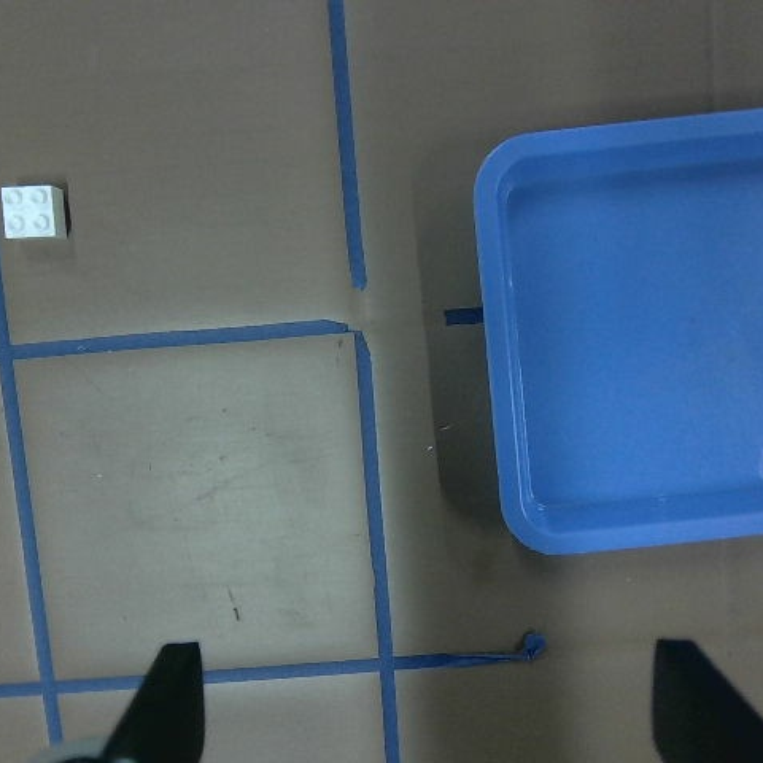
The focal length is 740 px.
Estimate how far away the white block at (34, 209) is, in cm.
46.6
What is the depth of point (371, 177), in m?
0.49
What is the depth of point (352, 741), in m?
0.53
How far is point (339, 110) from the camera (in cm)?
48.3
